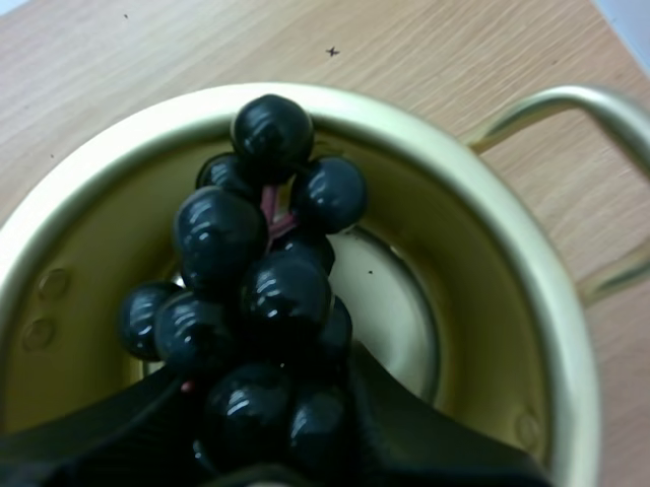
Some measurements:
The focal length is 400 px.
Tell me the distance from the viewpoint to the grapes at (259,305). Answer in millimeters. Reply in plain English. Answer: Seen from the camera, the grapes at (259,305) lies at a depth of 83 millimeters.
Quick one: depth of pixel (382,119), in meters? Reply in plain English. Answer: From the lens, pixel (382,119) is about 0.105 meters away.
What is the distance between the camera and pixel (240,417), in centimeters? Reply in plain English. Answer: The range from the camera to pixel (240,417) is 7.9 centimeters.
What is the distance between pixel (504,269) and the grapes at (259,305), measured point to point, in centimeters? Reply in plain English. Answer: As the crow flies, pixel (504,269) to the grapes at (259,305) is 6.5 centimeters.
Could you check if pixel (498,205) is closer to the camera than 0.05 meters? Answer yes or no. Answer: no
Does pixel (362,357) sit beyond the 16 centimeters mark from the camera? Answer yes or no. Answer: no
